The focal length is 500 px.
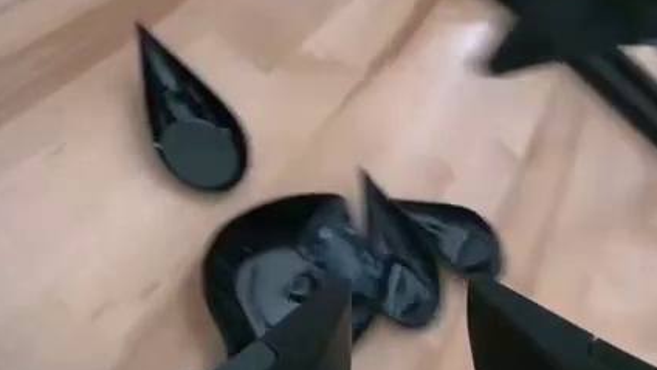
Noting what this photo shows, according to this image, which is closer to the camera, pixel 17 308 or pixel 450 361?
pixel 17 308

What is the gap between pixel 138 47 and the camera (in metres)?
0.29

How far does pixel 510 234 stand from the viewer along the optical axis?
351mm

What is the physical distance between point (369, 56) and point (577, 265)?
223mm

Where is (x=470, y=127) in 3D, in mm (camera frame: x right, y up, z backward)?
(111, 44, -386)

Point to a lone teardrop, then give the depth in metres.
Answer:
[186,126], 0.275 metres

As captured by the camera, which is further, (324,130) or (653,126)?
(653,126)

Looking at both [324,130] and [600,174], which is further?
[600,174]

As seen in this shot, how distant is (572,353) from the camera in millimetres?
65

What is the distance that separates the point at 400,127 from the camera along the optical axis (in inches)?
13.94

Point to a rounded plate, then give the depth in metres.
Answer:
(275, 273), 0.241 metres

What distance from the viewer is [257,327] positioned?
22.6 centimetres

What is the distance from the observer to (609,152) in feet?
1.50

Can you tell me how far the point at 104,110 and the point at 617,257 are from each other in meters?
0.39

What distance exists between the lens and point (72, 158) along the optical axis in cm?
25.1

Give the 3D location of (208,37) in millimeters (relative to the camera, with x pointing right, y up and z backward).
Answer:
(-73, 90, -320)

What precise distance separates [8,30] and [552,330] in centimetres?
29.4

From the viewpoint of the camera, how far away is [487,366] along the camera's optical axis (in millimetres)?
88

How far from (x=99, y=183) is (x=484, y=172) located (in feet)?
0.84
